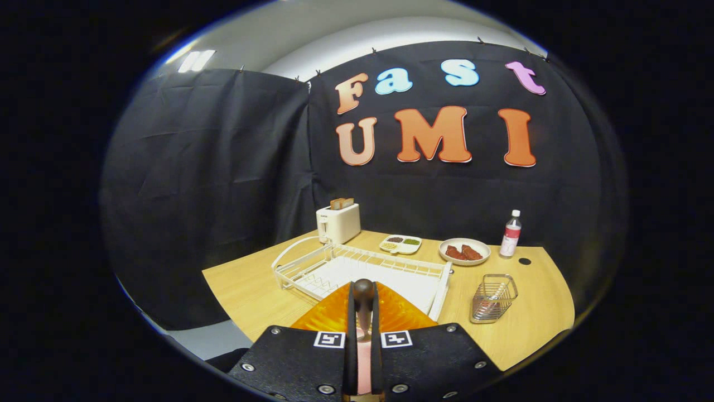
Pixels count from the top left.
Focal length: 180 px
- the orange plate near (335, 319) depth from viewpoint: 84mm
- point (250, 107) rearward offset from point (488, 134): 198mm
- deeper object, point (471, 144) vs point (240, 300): point (471, 144)
